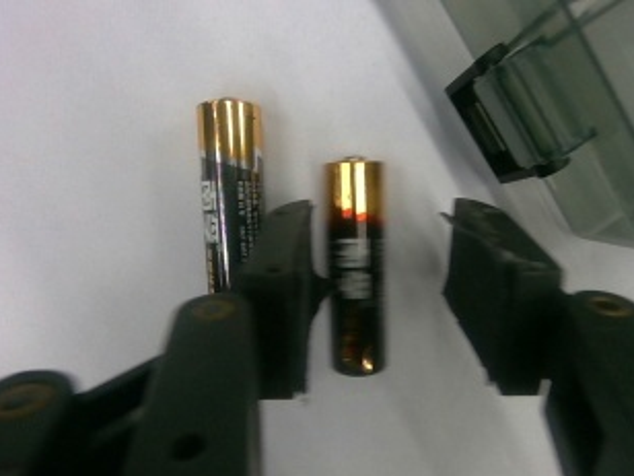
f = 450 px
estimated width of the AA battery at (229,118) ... 1.2 cm.
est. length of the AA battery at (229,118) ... 3.9 cm.
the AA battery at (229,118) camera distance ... 9.5 cm.
